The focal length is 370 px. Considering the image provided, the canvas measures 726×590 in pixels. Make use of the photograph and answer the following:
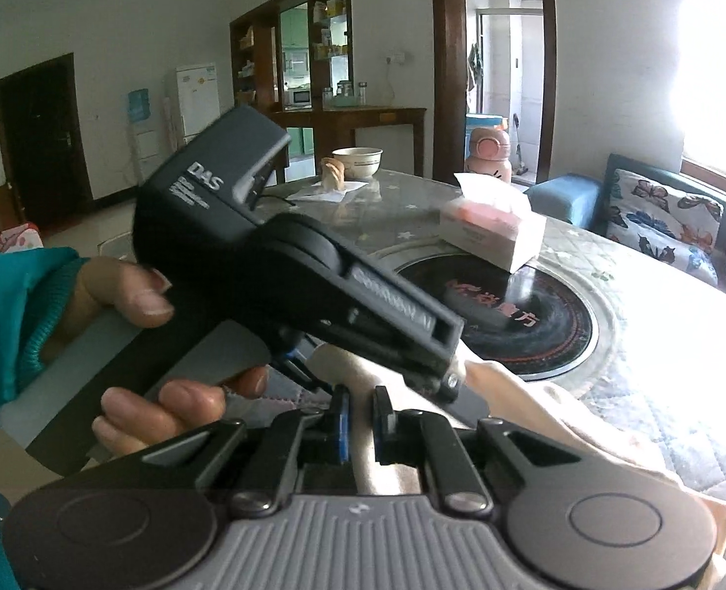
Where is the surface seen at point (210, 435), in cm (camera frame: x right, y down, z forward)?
(-3.8, 3.5, 8.1)

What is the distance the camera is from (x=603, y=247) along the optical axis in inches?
19.53

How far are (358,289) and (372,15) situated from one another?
9.862 ft

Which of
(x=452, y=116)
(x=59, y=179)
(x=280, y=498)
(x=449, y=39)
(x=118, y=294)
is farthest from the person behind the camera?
(x=59, y=179)

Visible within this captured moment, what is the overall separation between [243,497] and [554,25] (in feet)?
7.589

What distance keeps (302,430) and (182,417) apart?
0.062m

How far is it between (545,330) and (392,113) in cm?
228.7

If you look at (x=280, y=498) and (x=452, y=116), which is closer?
(x=280, y=498)

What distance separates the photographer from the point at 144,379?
124 mm

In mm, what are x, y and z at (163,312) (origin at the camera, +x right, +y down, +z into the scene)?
(-78, 6, 128)

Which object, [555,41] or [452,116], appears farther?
[452,116]

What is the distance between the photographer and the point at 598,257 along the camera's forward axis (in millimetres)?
463

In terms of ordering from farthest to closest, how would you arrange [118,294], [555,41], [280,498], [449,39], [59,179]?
[59,179] → [449,39] → [555,41] → [118,294] → [280,498]

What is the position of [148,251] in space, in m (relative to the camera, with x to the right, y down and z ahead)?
(-0.092, -0.019, 0.137)

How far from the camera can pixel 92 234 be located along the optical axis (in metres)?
3.186

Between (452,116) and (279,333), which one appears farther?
(452,116)

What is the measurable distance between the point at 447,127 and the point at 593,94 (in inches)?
43.04

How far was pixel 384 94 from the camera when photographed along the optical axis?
2465mm

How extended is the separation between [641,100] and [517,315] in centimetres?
187.6

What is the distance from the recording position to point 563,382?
0.866ft

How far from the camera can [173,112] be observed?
347.0 cm

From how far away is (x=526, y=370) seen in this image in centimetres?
28.2

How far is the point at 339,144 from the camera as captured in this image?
2.581 metres
